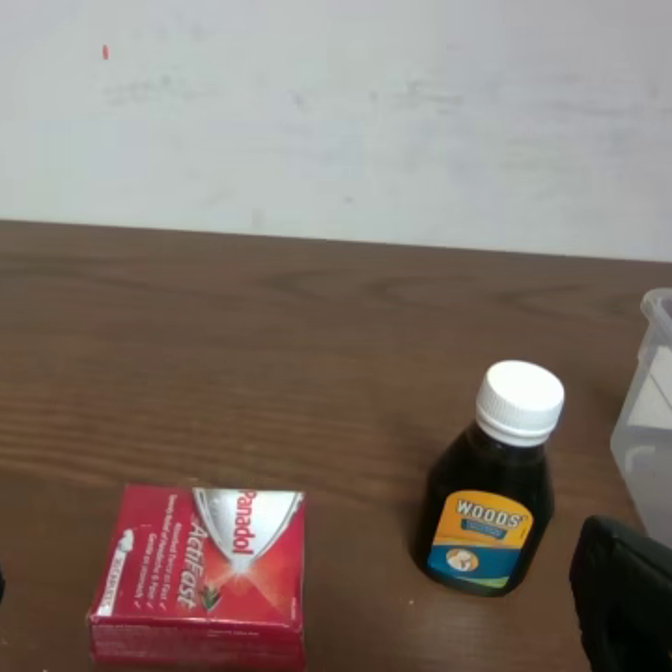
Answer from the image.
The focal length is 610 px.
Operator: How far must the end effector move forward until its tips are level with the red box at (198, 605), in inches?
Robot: 3.8
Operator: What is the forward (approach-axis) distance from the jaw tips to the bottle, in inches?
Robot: 4.8
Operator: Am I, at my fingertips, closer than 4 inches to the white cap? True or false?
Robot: false
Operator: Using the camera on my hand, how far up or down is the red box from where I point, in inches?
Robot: 5.0 down
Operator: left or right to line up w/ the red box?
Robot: left
